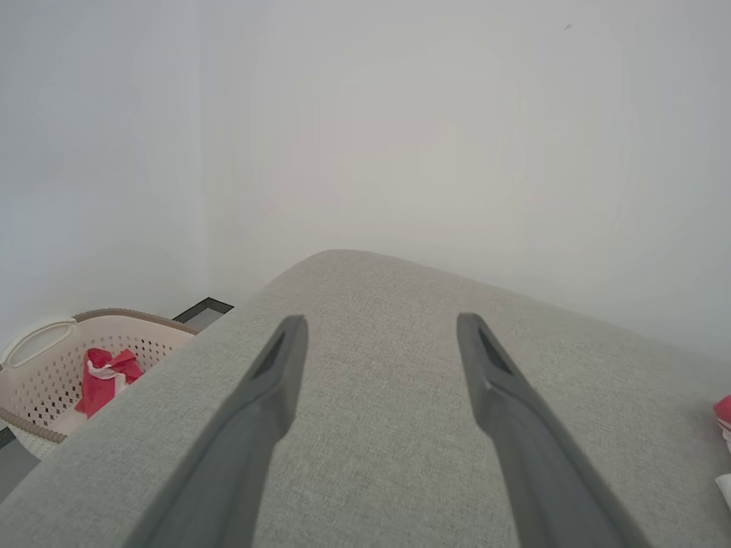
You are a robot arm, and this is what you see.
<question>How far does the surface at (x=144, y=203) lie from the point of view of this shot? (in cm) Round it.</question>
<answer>69 cm</answer>
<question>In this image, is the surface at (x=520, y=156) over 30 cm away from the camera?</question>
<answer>Yep</answer>
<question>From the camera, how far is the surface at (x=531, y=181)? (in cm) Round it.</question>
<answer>56 cm</answer>
